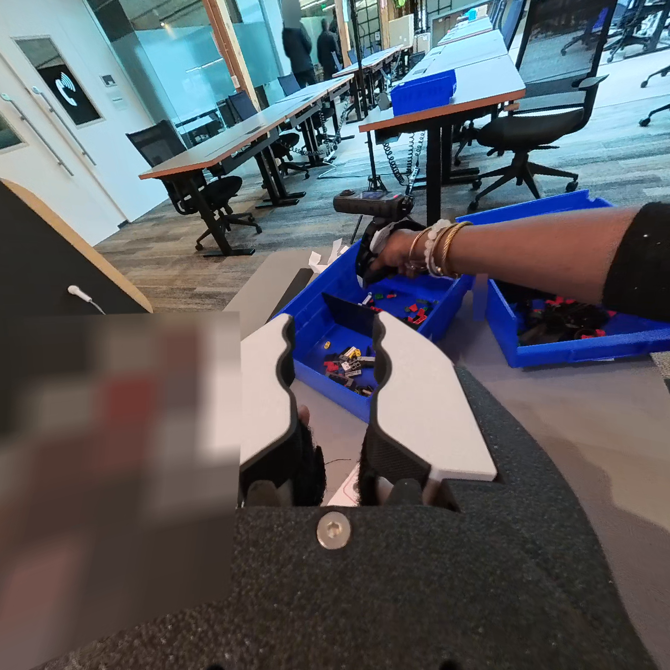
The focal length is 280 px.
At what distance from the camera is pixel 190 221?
3572 millimetres

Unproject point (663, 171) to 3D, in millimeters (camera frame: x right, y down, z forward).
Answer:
(2163, -1077, 1852)

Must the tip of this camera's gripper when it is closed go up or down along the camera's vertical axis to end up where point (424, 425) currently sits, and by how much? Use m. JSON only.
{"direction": "down", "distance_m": 0.032}

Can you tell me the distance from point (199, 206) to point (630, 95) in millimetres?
4423

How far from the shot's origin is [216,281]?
7.538 ft

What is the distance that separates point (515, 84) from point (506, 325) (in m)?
1.584

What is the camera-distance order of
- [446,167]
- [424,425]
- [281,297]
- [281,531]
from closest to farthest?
[281,531]
[424,425]
[281,297]
[446,167]

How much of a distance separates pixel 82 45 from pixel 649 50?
7.441 m

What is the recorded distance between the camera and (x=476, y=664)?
0.120 feet

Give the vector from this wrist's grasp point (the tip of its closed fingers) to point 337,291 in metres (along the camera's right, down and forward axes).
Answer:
(0.005, -0.072, 0.378)

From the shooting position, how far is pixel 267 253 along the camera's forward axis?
2.447 metres

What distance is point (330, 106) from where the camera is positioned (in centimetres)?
412.9

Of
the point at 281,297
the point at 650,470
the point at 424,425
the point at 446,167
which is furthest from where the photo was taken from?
the point at 446,167

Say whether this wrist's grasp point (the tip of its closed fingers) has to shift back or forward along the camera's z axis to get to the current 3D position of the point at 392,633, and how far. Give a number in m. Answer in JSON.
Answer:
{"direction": "back", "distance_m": 0.105}

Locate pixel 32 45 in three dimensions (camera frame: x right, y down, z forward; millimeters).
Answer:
(-3460, -3316, 3216)

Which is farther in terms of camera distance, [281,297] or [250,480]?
[281,297]

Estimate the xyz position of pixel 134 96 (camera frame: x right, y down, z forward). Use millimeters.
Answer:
(-3023, -3595, 4231)

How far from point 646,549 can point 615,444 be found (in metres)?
0.096

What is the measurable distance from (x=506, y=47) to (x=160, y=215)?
4.360 metres

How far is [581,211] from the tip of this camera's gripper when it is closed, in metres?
0.260

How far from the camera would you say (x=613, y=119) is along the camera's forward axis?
2607mm

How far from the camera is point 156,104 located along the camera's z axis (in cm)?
430.0

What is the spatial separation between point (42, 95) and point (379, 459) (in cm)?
553.2

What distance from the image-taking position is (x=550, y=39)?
1.700 metres

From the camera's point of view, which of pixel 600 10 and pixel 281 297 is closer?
pixel 281 297

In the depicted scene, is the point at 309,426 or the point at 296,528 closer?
the point at 296,528

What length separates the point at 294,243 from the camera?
2.452 m
